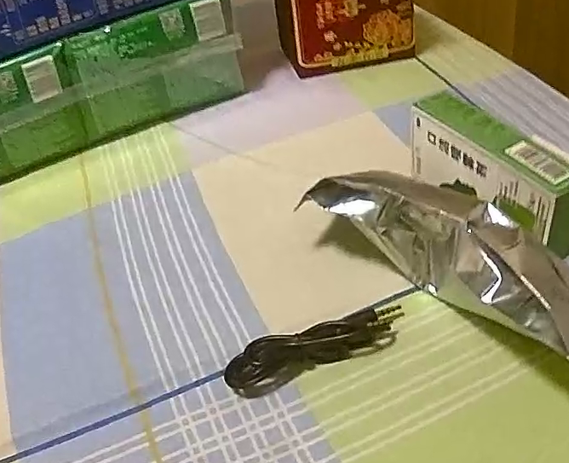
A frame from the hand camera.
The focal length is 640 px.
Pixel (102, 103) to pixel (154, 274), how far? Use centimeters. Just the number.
16.8
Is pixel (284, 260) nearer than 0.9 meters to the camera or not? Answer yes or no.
Yes
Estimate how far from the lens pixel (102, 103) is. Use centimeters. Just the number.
46.6
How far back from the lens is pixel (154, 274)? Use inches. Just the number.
14.6
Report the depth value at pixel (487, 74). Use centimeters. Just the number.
50.9
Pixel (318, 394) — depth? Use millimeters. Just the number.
295
